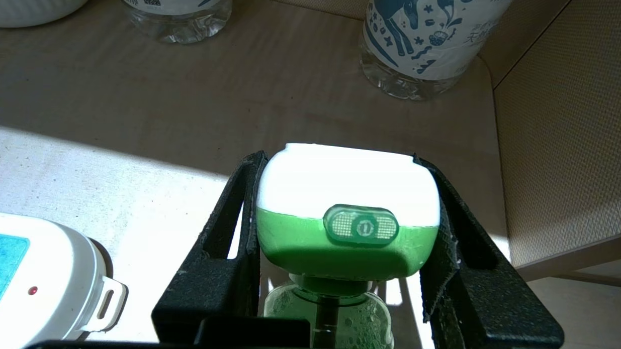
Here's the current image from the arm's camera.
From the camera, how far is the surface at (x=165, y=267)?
Approximately 14.5 centimetres.
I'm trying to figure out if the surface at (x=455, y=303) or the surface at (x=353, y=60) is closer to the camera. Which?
The surface at (x=455, y=303).
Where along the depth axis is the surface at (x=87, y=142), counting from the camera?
Approximately 17.0 centimetres.
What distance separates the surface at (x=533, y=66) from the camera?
Approximately 18.2 centimetres.
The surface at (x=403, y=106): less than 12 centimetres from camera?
No.
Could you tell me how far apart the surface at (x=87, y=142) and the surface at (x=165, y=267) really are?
Approximately 8.3 centimetres.
